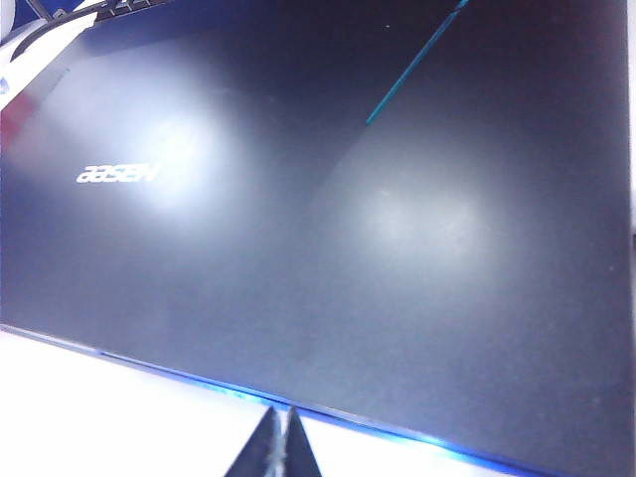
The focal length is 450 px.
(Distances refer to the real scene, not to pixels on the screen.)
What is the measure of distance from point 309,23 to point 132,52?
0.445 feet

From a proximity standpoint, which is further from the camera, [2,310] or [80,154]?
[80,154]

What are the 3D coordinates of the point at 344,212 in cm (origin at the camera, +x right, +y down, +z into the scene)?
(0.6, -0.7, 13.0)

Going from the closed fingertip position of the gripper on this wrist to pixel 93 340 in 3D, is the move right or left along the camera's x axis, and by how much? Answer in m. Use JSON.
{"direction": "left", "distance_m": 0.061}

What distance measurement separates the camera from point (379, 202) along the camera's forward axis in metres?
0.128

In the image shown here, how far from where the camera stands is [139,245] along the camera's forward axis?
158 millimetres

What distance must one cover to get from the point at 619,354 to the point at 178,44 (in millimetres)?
276

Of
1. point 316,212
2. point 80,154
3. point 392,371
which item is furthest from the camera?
point 80,154

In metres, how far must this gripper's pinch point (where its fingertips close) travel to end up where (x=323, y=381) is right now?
0.011

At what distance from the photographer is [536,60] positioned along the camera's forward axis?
0.484 ft

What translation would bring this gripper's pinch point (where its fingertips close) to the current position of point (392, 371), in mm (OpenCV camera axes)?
(23, -9, 1)

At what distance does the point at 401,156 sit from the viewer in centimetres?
13.7

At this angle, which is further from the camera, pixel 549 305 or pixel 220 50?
pixel 220 50

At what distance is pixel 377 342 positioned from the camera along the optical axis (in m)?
0.101

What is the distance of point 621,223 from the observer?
0.337 feet

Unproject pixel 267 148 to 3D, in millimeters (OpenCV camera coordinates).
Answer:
(-20, -32, 166)

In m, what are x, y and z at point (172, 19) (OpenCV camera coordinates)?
(-0.104, -0.150, 0.314)

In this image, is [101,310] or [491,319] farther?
[101,310]

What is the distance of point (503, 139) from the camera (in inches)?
5.12

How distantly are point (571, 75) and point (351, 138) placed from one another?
2.73 inches

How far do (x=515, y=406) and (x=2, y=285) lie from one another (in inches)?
7.24

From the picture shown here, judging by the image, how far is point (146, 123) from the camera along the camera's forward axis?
8.57 inches

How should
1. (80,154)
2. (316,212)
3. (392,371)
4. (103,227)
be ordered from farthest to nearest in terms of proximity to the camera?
(80,154), (103,227), (316,212), (392,371)

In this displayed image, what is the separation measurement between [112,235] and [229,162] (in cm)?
5.0

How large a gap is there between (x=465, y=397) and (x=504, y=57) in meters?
0.118

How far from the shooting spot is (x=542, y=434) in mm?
83
